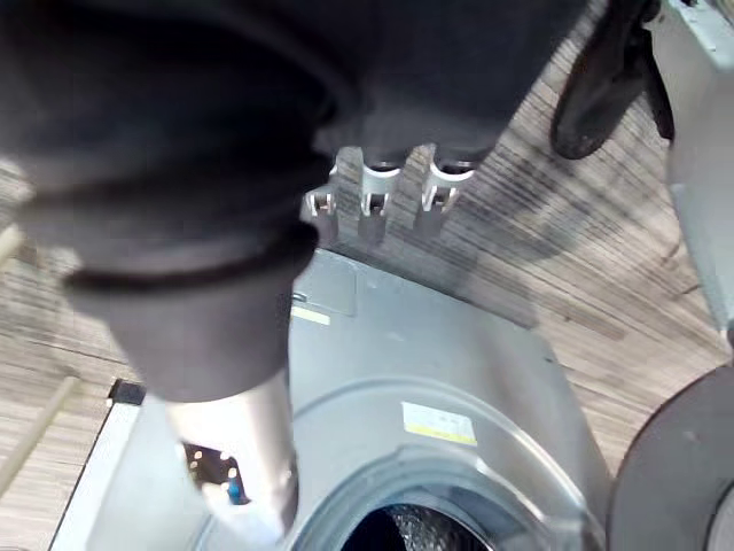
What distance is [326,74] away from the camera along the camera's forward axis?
47 millimetres

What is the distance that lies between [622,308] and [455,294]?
0.329 metres

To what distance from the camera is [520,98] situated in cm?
7.9

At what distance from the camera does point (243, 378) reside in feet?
0.214

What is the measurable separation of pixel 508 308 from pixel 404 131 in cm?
61.0

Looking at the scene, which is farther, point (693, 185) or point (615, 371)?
point (615, 371)

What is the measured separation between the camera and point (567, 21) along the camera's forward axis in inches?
2.67

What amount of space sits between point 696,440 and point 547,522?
7.12 inches

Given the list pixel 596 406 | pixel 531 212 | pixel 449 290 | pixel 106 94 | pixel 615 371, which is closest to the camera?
pixel 106 94

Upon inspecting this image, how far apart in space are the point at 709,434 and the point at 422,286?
1.216ft

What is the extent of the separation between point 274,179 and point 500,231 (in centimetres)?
50.7

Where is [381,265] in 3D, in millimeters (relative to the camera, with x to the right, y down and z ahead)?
(37, -35, 530)

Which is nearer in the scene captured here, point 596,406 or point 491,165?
point 491,165

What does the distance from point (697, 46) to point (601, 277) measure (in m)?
0.426

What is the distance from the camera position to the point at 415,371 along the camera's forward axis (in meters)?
0.433

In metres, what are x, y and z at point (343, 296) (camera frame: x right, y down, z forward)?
(-0.018, 0.011, 0.463)

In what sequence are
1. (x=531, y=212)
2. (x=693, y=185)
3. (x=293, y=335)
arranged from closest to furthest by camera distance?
(x=693, y=185)
(x=293, y=335)
(x=531, y=212)

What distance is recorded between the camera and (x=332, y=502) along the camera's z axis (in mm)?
301

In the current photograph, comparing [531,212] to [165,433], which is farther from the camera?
[531,212]

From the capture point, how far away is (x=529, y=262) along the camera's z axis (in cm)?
54.9

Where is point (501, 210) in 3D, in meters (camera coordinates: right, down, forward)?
(0.201, -0.108, 0.483)

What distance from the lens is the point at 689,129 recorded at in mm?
221

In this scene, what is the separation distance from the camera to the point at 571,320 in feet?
2.164
